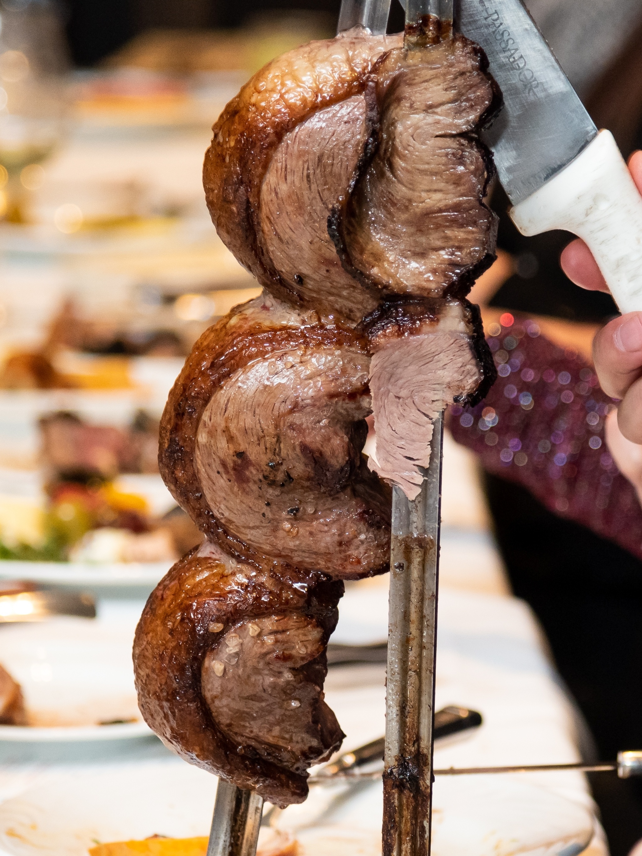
### Next: the silverware on table located at (376, 750) or the picanha steak, which is closer to the camera?
a. the picanha steak
b. the silverware on table
a.

### Check the length of the picanha steak.
a. 477 mm
b. 326 mm
b.

### Edge to edge, how wide is the silverware on table located at (376, 750)?
a. 16 mm
b. 33 mm
a.

### In the real world, how wide is the picanha steak?
a. 242 mm
b. 171 mm
c. 121 mm
d. 86 mm
c.

